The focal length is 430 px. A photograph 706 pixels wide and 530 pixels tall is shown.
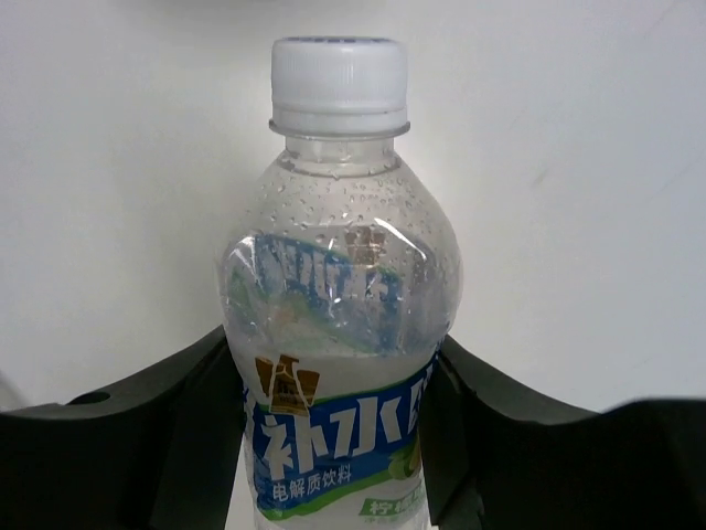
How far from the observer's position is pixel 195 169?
13.58 inches

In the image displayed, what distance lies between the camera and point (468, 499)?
7.6 centimetres

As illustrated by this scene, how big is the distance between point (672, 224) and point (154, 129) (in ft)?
1.52

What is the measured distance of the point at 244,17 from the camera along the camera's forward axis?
32.9 centimetres

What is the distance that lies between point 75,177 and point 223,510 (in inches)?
12.68

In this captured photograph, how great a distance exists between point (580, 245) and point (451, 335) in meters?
0.14

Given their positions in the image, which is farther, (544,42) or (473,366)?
(544,42)

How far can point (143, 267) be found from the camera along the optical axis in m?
0.35

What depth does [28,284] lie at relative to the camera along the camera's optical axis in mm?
347

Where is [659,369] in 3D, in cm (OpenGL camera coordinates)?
(30.7, -9.8, -42.9)

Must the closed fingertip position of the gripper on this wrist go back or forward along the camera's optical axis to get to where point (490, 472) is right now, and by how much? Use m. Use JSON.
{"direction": "back", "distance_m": 0.083}

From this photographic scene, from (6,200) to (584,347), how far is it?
517mm

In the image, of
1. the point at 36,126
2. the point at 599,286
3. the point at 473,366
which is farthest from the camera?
the point at 599,286

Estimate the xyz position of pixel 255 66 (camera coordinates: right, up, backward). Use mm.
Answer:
(-77, 160, -336)

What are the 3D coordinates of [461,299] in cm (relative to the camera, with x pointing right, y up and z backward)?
(9.8, -2.5, -39.1)

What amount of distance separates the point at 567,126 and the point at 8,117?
1.478ft

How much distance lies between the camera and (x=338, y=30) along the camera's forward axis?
0.34m

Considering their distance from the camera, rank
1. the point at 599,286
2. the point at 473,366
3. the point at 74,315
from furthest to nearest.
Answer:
the point at 599,286 > the point at 74,315 > the point at 473,366

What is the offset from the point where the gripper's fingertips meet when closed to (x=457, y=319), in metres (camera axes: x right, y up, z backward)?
(0.101, -0.027, -0.245)

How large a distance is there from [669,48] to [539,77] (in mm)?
119

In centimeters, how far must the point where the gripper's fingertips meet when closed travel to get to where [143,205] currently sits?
26.4

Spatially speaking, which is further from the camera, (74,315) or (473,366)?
(74,315)

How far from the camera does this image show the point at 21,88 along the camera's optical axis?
321 mm

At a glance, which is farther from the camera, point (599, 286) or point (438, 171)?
point (599, 286)

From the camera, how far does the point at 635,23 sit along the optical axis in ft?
1.19

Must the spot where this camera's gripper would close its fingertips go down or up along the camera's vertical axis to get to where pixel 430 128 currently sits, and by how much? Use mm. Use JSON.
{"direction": "up", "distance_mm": 136}

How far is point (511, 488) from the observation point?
2.47 inches
